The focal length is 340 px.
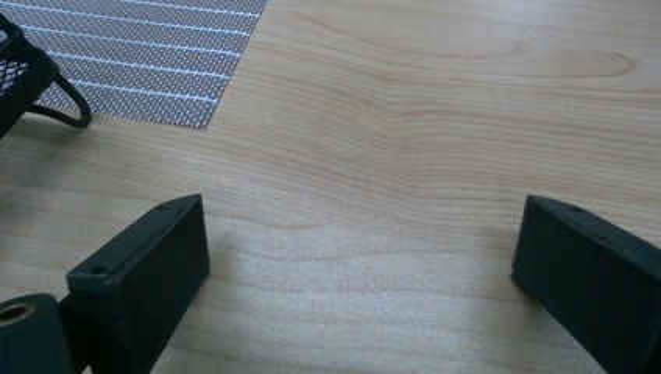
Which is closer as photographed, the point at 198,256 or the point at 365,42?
the point at 198,256

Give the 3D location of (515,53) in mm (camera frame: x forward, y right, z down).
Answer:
(138, 76, -54)

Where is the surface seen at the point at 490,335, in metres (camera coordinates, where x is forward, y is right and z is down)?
(0.090, 0.043, 0.040)

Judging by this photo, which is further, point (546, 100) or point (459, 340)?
point (546, 100)

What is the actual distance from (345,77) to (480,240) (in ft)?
0.253

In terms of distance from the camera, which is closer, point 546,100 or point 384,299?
point 384,299

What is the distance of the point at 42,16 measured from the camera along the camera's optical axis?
150 millimetres

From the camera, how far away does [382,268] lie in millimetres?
98

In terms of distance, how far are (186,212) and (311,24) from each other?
4.22 inches

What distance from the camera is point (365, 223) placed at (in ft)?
0.342

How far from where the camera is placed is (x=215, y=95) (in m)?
0.128

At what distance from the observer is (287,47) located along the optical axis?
14.0 centimetres

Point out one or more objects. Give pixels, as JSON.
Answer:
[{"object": "black wire basket", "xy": [19, 77]}]

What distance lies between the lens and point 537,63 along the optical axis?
0.135 m

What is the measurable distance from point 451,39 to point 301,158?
84mm

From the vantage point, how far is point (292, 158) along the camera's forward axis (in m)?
0.115

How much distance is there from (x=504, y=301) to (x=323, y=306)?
0.165 feet

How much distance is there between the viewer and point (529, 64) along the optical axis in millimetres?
135
